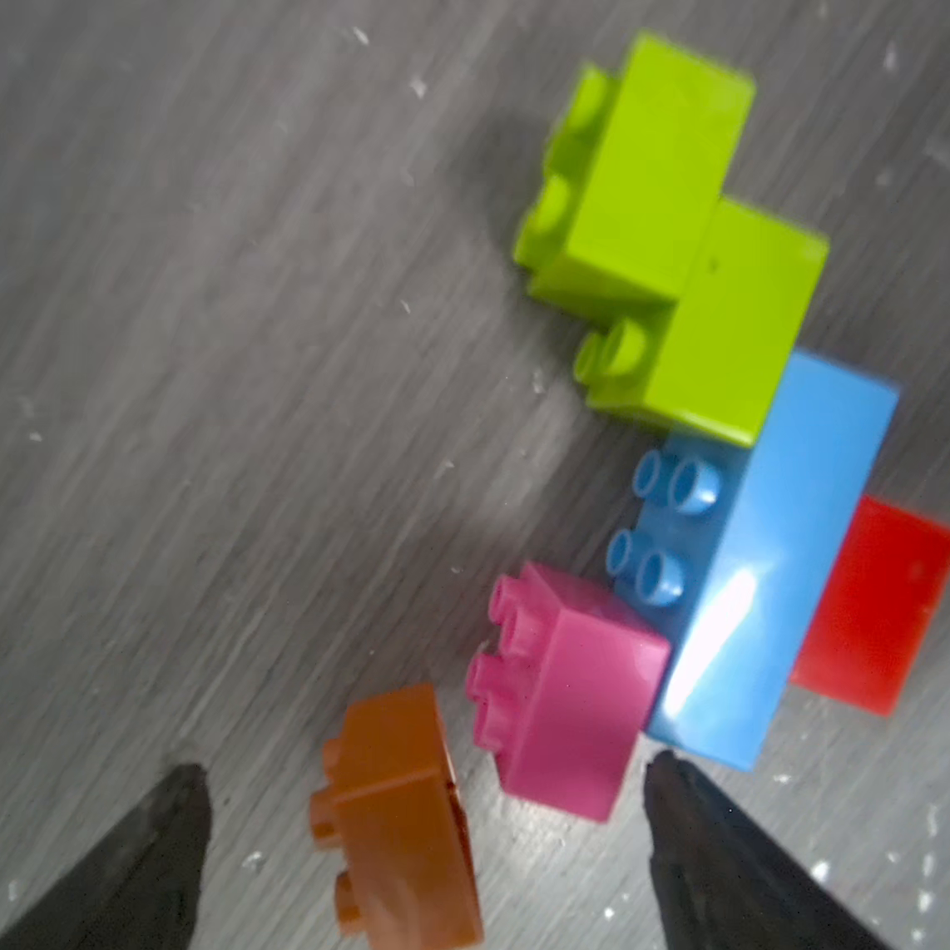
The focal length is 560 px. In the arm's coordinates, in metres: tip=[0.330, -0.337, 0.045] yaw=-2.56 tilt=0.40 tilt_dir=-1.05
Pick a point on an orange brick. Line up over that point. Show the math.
Orange brick: at (398, 828)
Going straight down, the gripper lands at: (417, 799)
Offset right in the picture ~ -0.003 m
Offset up in the picture ~ -0.001 m
Picture right, in the arm's axes = (cos(yaw), sin(yaw)) = (cos(-2.56), sin(-2.56)) = (-0.836, -0.549)
Picture up, in the arm's axes = (-sin(yaw), cos(yaw)) = (0.549, -0.836)
Move = offset right * picture right + offset up * picture up = -0.003 * (-0.836, -0.549) + (-0.001) * (0.549, -0.836) = (0.002, 0.002) m
New position = tip + move = (0.330, -0.337) + (0.002, 0.002) = (0.332, -0.335) m
Length of the move = sqrt(0.002**2 + 0.002**2) = 0.003 m
Lined up before moving (within 0.02 m)? 0.003 < 0.02, so yes
